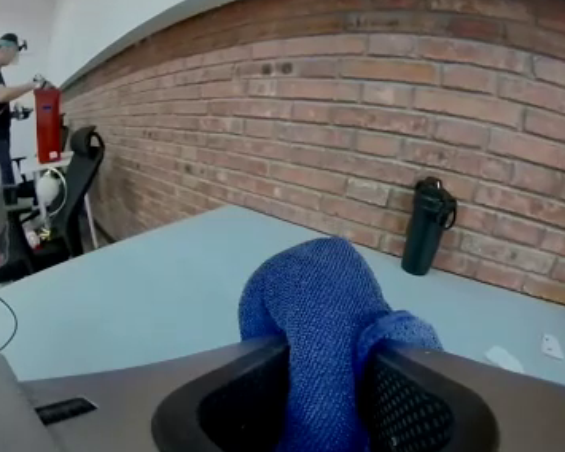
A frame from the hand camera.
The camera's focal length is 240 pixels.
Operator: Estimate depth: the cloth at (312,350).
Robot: 8.3 cm
